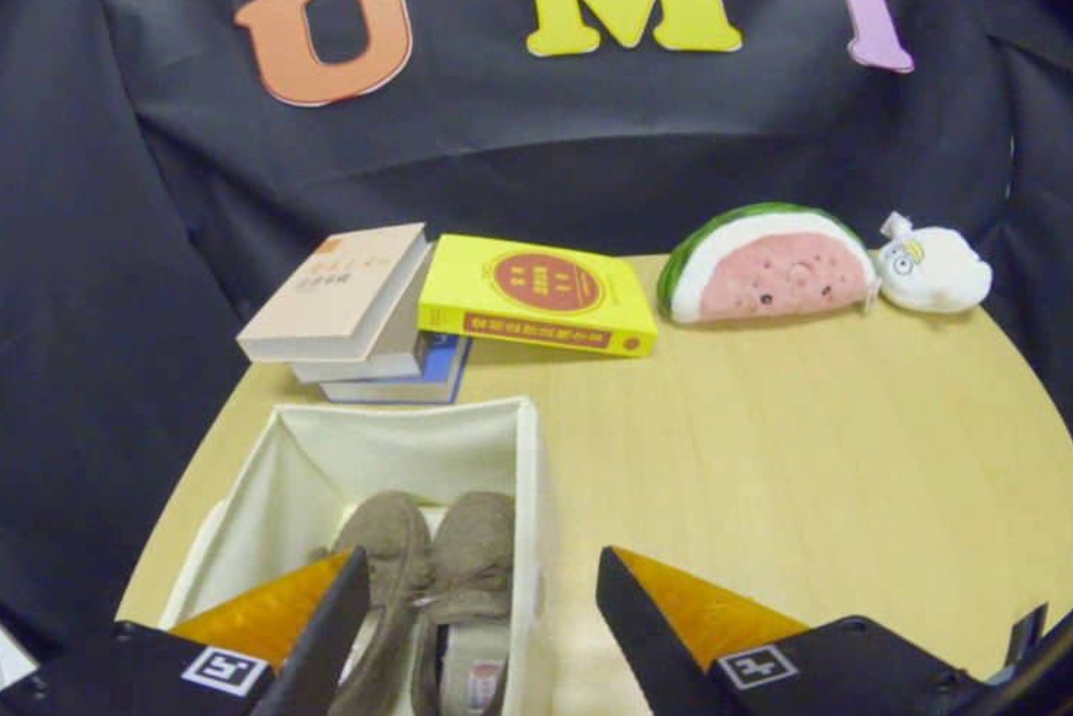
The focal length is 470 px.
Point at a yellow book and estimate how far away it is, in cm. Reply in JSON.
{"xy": [538, 295], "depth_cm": 53.2}
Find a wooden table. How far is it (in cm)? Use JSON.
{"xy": [805, 460], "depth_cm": 35.9}
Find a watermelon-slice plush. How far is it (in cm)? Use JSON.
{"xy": [766, 263], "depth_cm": 47.3}
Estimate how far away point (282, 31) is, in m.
0.571
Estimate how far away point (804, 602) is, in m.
0.242
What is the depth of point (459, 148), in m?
0.717
